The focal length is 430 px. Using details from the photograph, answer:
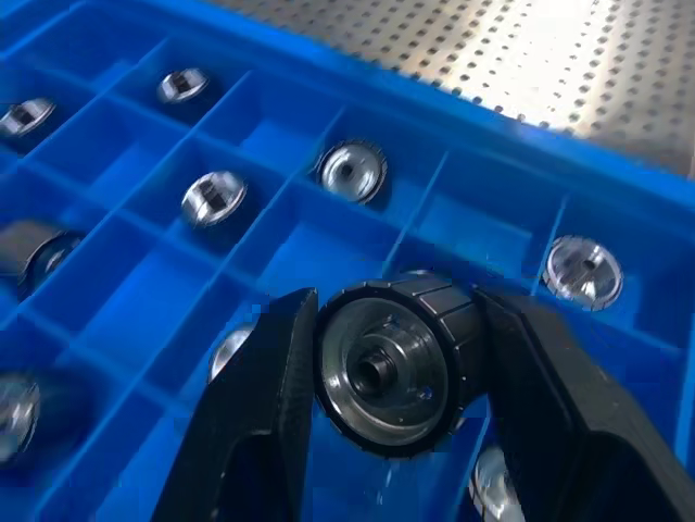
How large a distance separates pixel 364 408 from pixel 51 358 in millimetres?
145

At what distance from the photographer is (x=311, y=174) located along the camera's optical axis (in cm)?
20.5

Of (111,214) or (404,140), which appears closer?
(111,214)

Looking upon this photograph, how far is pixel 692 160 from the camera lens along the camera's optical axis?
254 millimetres

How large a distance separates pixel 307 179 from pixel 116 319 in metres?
0.108

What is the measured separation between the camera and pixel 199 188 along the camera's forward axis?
19.8 centimetres

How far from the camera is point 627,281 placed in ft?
0.639

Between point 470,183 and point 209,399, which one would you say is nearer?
point 209,399

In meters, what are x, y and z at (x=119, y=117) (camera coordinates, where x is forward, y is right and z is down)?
(0.220, -0.121, -0.078)

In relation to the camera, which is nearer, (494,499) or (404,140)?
(494,499)

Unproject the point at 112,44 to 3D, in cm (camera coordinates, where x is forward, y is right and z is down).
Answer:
(24.6, -14.1, -13.1)

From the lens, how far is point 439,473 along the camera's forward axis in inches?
6.13

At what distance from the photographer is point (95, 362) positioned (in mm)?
162

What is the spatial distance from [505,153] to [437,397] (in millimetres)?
134

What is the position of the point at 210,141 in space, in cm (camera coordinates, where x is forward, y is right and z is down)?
(19.9, -6.6, -5.8)

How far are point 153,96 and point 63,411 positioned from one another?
0.554 ft

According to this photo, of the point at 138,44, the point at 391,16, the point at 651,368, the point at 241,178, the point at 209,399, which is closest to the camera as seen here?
the point at 209,399

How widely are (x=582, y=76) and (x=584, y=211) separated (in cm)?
15.7

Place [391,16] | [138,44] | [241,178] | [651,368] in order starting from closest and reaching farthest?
[651,368], [241,178], [138,44], [391,16]

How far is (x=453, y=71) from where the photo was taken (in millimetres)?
288

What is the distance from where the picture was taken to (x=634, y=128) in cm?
26.7

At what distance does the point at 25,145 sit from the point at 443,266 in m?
0.221

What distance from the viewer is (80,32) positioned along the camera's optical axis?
23.5cm
